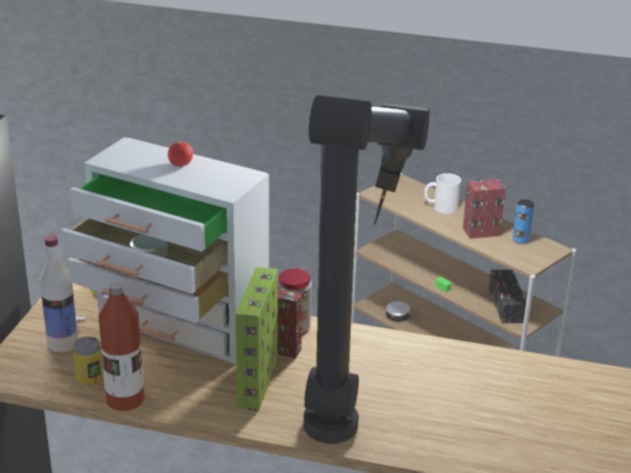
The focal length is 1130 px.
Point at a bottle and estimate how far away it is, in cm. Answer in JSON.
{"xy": [57, 300], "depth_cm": 266.4}
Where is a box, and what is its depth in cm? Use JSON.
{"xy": [256, 338], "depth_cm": 245.9}
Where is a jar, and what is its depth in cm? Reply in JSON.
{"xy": [88, 360], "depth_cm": 258.9}
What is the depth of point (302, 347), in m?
2.78
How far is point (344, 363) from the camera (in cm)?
239.7
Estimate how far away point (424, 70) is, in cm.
652.6
